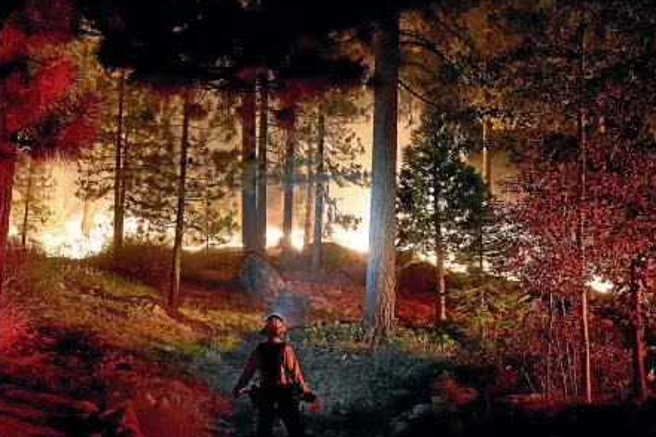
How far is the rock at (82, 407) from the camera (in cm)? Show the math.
Endpoints: (70, 403), (98, 411)
Actual size ≈ 32.5 cm
Size in the image = √((98 − 70)² + (411 − 403)²) = 29 px
Focal length ≈ 570 px
Depth = focal length × actual size ÷ size in the image = 570 × 32.5 ÷ 29 = 638.8 cm
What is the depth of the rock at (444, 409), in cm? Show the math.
Endpoints: (431, 409), (455, 408)
Actual size ≈ 33.3 cm
Size in the image = √((455 − 431)² + (409 − 408)²) = 24 px
Depth = focal length × actual size ÷ size in the image = 570 × 33.3 ÷ 24 = 790.9 cm
